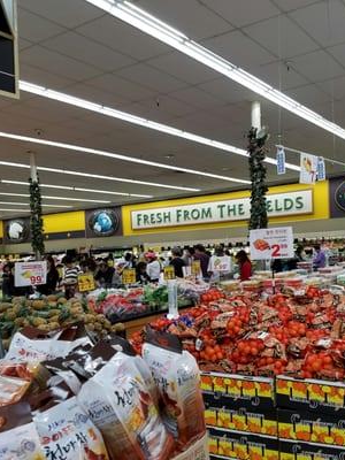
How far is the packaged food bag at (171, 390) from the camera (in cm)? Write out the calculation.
Endpoints: (150, 329), (190, 444)
Physical size ~ 38.3 cm
Apparent size = sqrt((190 - 150)**2 + (444 - 329)**2) = 122 px
Focal length ~ 470 px
Distance = focal length * physical size / apparent size = 470 * 38.3 / 122 = 147.5 cm
